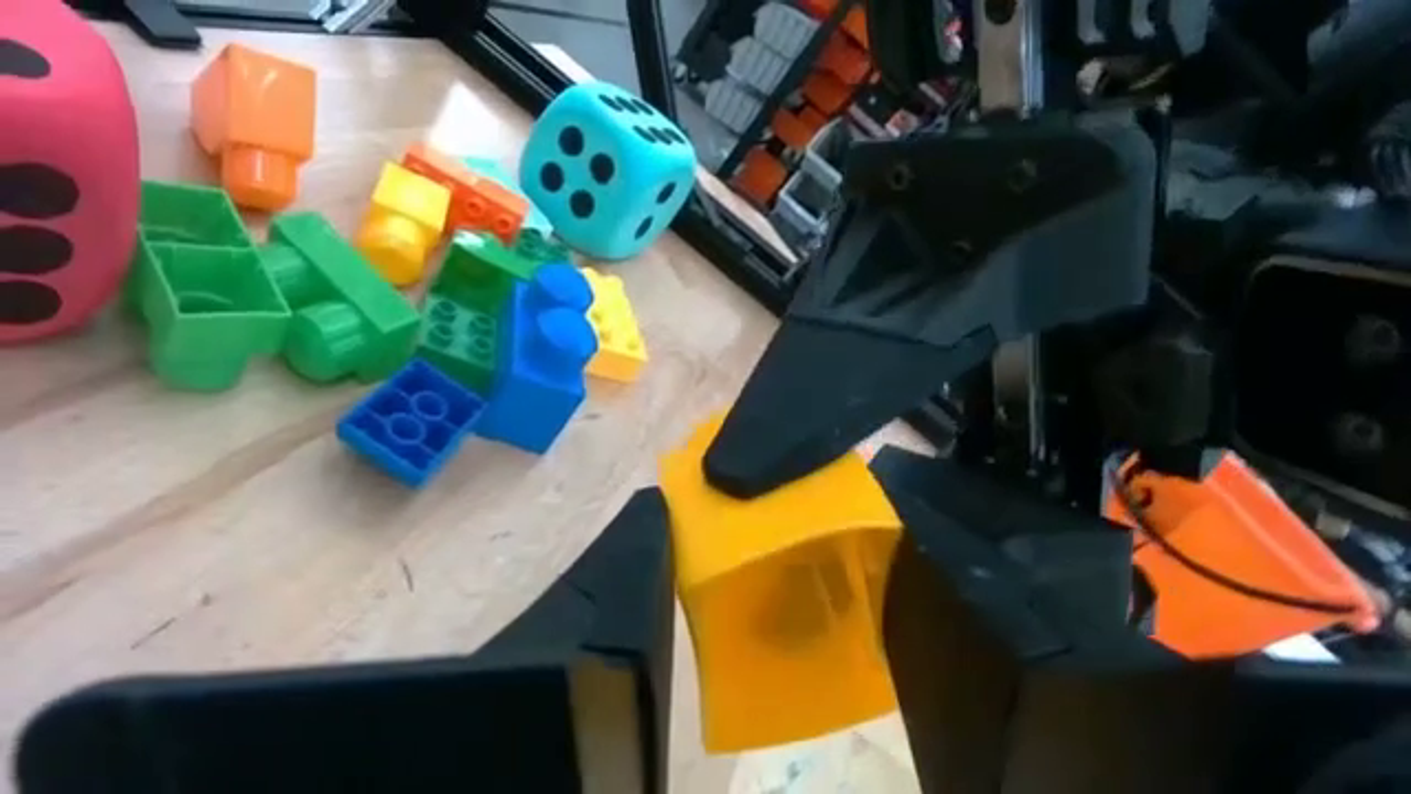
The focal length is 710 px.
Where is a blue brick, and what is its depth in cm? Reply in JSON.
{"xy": [408, 426], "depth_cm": 24.2}
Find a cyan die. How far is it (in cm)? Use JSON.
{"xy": [609, 155], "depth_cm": 40.1}
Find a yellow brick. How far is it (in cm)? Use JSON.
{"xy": [620, 360], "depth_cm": 35.6}
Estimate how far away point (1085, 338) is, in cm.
15.4
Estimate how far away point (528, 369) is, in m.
0.27
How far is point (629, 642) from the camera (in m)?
0.07
